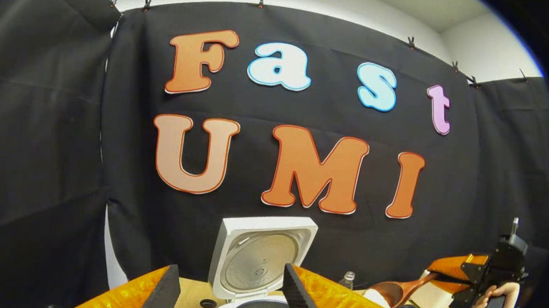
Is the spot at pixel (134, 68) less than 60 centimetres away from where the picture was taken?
No.
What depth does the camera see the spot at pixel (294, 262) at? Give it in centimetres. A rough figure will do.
It's roughly 50 centimetres from the lens.
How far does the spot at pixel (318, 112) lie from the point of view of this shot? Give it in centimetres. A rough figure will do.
78 centimetres, roughly.
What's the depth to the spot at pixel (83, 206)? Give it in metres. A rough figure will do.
Around 0.56 metres.
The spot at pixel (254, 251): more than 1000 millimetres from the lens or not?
No.
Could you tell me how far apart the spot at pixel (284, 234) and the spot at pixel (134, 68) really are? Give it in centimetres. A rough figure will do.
Approximately 92 centimetres.
